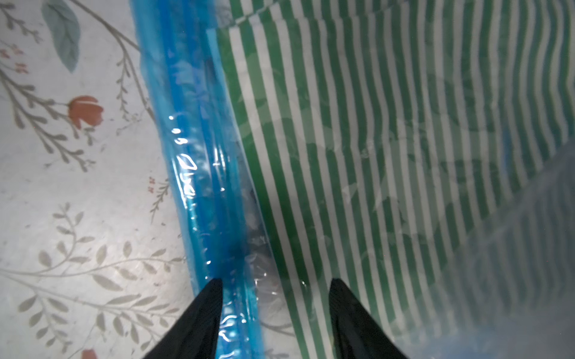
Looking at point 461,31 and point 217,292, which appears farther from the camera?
point 461,31

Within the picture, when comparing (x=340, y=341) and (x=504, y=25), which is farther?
(x=504, y=25)

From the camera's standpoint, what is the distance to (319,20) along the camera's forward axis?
0.296 ft

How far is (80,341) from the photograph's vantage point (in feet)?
0.289

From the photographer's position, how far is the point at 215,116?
0.086m

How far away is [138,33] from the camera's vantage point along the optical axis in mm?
80

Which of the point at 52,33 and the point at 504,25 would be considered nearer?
the point at 52,33

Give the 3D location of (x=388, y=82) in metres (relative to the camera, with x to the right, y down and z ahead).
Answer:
(0.055, -0.045, 0.102)

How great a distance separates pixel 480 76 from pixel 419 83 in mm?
40

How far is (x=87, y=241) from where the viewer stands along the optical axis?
85 mm

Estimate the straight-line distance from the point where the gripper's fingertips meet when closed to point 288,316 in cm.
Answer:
2.7

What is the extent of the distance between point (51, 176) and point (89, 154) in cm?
1.5

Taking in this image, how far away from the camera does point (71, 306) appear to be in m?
0.086

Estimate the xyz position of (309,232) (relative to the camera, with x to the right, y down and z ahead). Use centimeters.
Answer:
(1.6, 2.7, 10.5)

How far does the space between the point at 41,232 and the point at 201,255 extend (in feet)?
0.204

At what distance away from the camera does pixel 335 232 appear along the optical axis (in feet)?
0.360

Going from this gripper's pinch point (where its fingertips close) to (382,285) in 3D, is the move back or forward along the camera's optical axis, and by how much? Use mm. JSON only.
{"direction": "forward", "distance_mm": 26}

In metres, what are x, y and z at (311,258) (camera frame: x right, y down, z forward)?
(0.017, 0.040, 0.108)

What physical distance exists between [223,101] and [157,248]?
0.068 m

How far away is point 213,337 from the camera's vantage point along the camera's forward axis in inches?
2.58

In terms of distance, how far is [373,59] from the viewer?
99 mm

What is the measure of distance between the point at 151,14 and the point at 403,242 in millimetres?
163

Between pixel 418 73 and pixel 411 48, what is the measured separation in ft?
0.039

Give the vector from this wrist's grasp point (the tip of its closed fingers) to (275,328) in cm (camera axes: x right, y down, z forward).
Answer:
(-0.3, 2.8, 1.6)

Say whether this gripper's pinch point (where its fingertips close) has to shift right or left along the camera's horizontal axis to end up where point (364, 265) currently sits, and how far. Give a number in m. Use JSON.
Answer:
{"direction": "right", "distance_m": 0.048}
